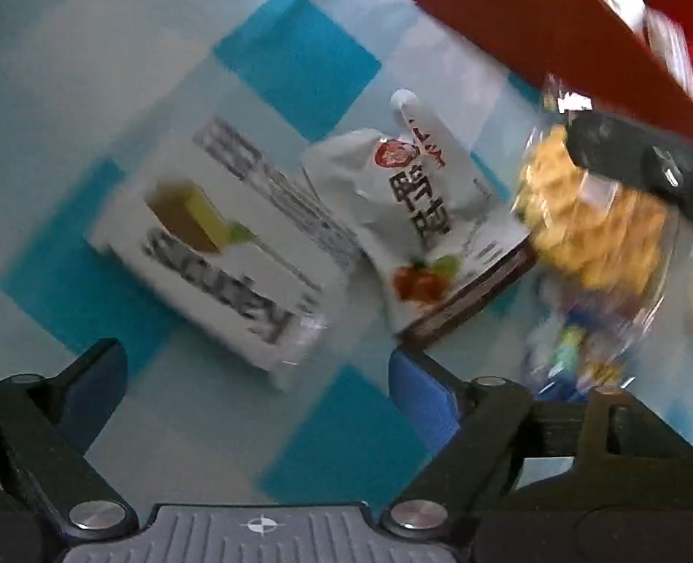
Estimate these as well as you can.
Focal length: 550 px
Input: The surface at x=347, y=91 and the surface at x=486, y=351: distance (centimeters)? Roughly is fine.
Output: About 13 centimeters
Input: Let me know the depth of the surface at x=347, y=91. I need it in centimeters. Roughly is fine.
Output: About 21 centimeters
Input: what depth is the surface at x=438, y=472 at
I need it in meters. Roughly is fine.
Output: About 0.08 meters
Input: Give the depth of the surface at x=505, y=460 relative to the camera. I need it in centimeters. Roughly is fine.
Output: About 8 centimeters
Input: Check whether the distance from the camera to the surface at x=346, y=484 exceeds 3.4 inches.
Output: Yes
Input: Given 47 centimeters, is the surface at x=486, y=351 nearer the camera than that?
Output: Yes
